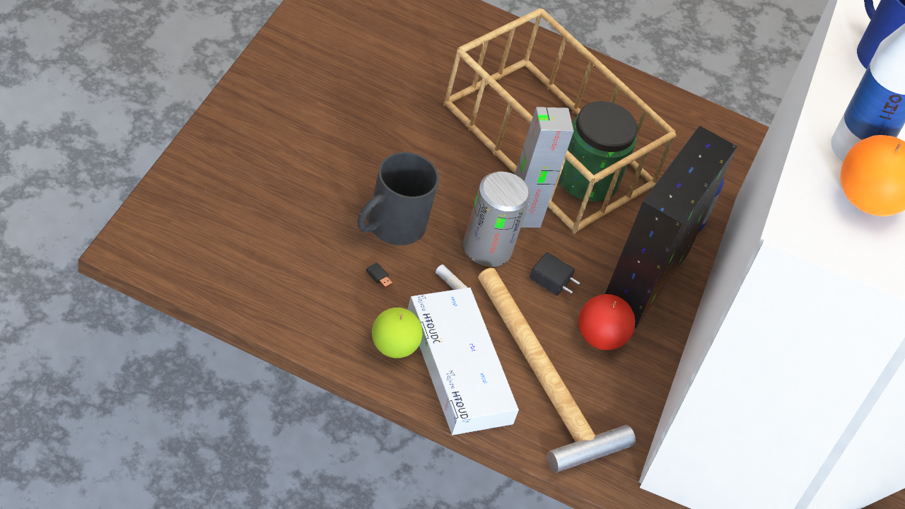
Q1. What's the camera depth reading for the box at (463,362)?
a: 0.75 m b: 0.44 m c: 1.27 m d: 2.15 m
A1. d

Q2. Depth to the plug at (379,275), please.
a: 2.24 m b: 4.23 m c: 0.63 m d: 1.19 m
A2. a

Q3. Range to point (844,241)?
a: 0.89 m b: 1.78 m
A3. b

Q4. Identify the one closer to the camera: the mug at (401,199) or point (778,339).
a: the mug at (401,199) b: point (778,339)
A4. b

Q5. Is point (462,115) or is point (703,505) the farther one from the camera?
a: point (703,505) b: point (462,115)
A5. b

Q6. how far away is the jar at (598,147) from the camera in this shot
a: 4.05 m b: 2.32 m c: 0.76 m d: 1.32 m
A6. b

